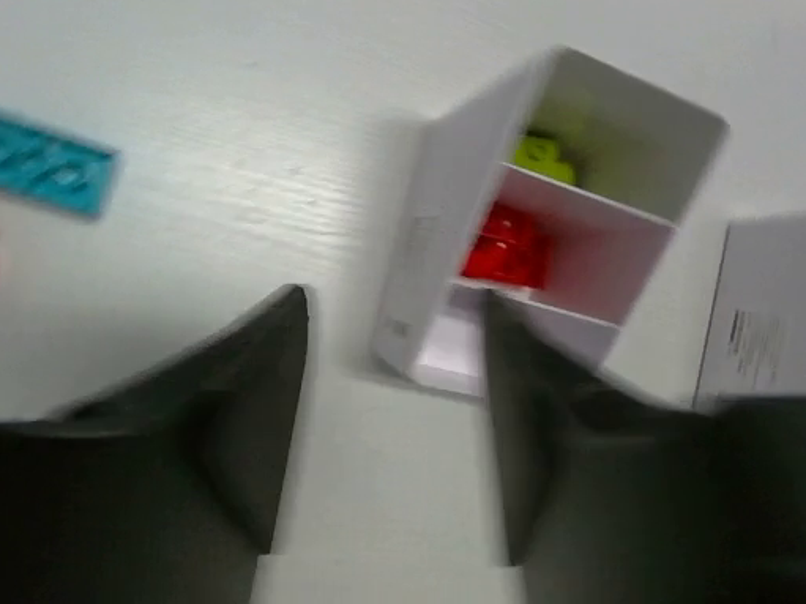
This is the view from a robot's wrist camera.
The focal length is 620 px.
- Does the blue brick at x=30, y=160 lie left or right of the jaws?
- Left.
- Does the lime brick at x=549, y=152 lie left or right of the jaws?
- Right.
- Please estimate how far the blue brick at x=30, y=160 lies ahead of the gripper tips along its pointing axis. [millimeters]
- Roughly 118 millimeters.
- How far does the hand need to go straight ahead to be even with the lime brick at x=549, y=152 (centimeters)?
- Roughly 16.2 centimeters.
